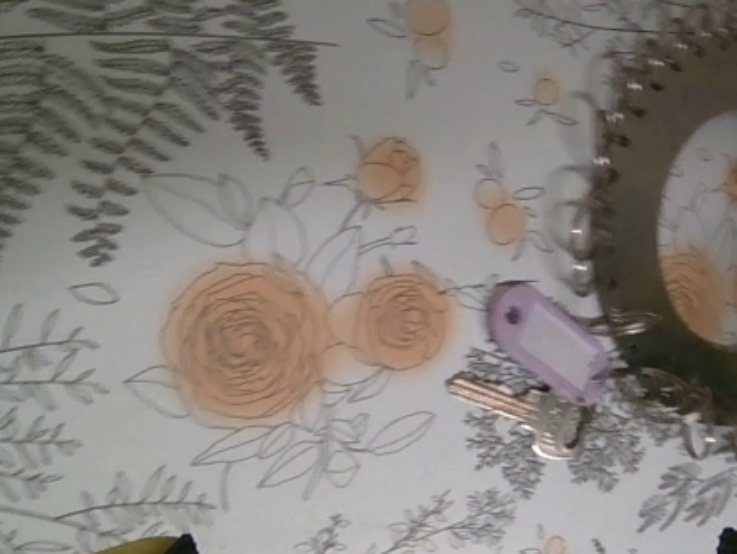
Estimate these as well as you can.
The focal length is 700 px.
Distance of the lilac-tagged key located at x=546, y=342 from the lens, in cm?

20.6 cm.

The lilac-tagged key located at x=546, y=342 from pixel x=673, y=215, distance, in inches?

2.6 in.

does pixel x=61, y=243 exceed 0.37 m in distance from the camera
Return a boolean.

False

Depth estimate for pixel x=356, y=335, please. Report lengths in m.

0.184 m.

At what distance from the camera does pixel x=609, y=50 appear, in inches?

8.5 in.

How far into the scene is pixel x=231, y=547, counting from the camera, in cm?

17.2 cm.

